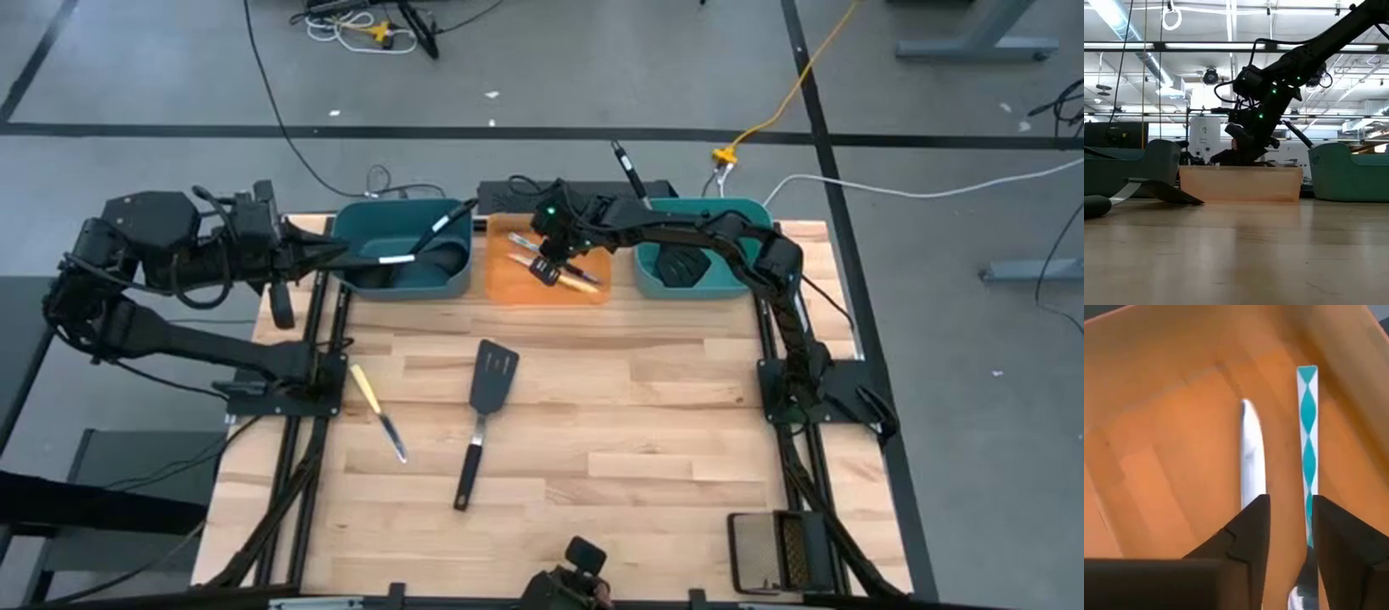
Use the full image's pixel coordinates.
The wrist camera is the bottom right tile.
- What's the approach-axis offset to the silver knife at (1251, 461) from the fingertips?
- Approx. 6.6 cm
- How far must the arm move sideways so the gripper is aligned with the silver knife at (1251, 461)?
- Left by 2.2 cm
